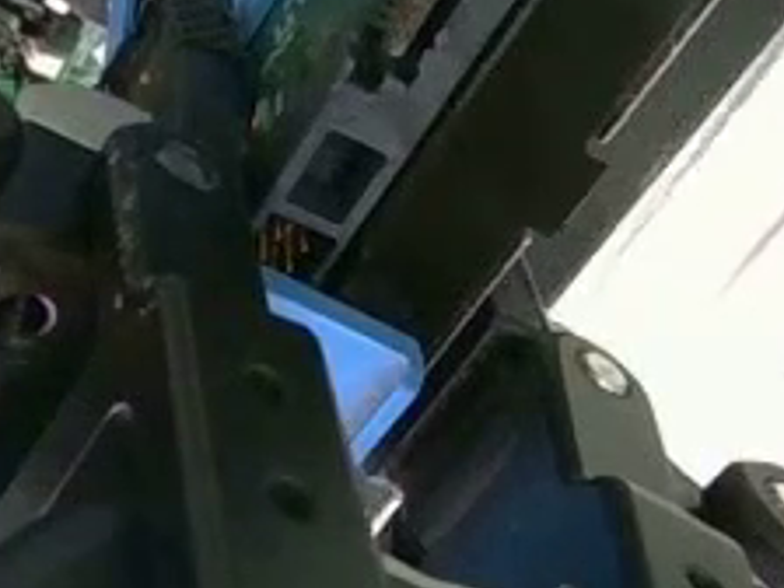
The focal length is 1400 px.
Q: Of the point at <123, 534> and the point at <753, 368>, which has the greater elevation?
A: the point at <123, 534>
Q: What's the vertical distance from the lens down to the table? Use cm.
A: 38cm
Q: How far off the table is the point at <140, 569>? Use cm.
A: 33cm
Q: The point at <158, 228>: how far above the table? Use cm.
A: 29cm
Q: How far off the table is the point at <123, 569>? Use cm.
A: 33cm
